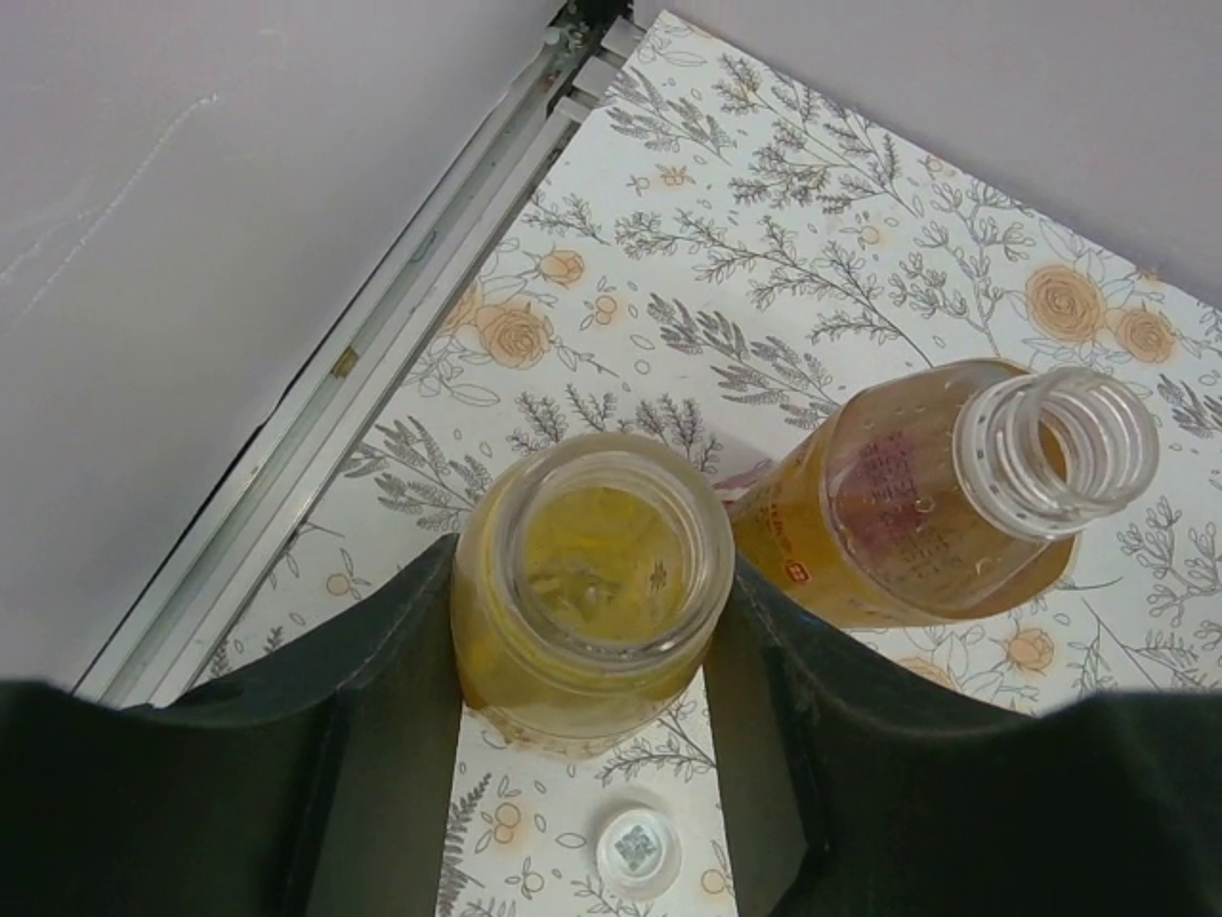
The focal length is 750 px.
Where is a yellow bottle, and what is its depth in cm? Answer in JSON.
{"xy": [940, 501], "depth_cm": 14.9}
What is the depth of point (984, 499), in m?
0.139
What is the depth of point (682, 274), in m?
0.332
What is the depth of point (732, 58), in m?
0.366
